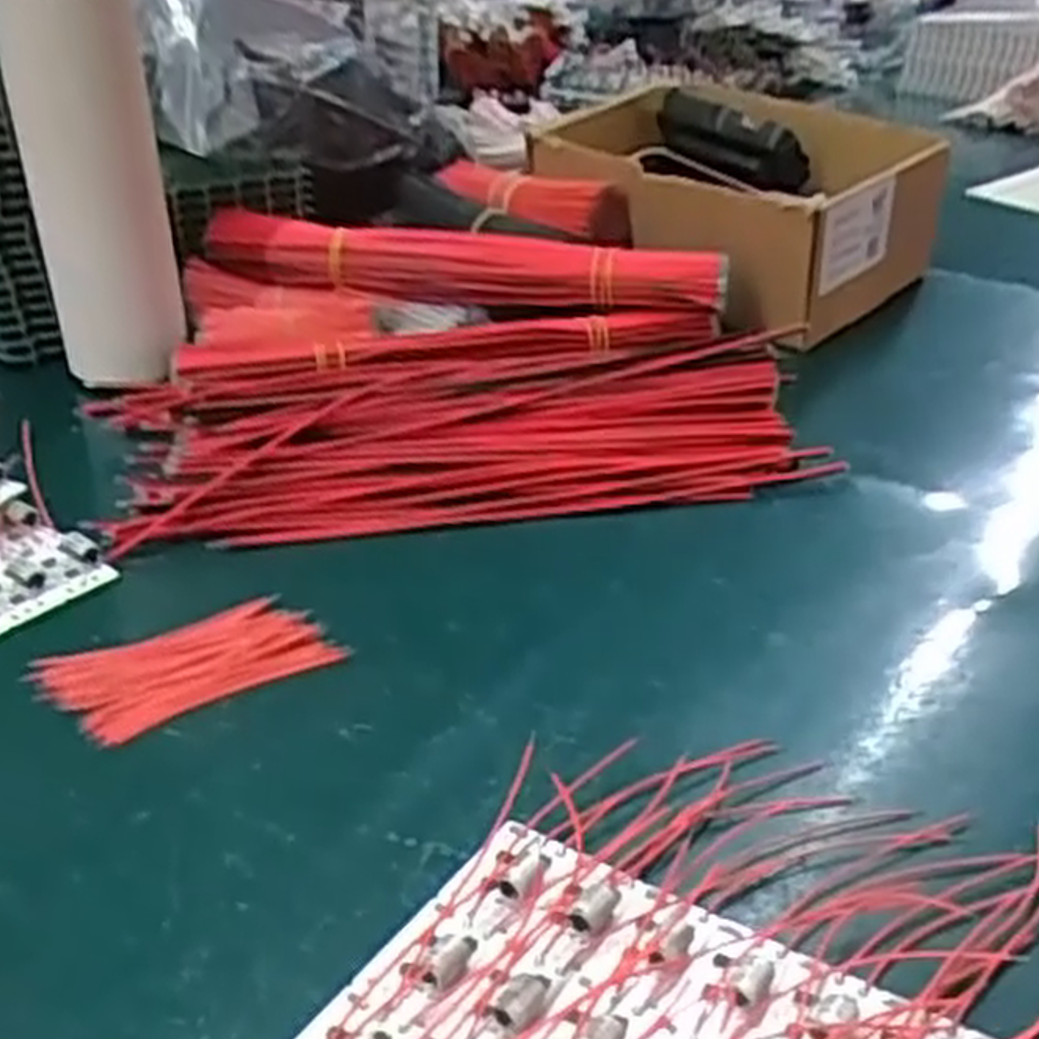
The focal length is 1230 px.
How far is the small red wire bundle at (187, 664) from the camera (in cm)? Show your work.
Opposite edges: (58, 707), (325, 633)
Actual size ≈ 10.7 cm
Apparent size = √((325 - 58)² + (707 - 633)²) = 277 px
Depth = focal length · actual size / apparent size = 1230 · 10.7 / 277 = 47.5 cm
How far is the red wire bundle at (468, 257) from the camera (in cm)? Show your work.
Opposite edges: (205, 243), (724, 289)
Actual size ≈ 29.7 cm
Apparent size = √((724 - 205)² + (289 - 243)²) = 521 px
Depth = focal length · actual size / apparent size = 1230 · 29.7 / 521 = 70.1 cm
